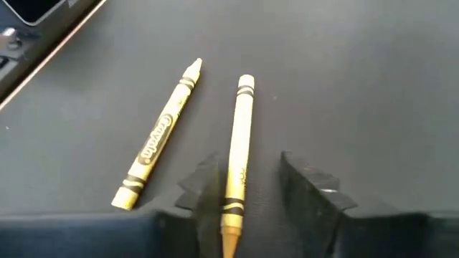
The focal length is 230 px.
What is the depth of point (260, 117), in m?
0.124
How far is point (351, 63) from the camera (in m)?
0.138
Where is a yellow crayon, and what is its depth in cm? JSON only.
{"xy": [128, 193], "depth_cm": 10.2}
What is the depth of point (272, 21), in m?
0.162
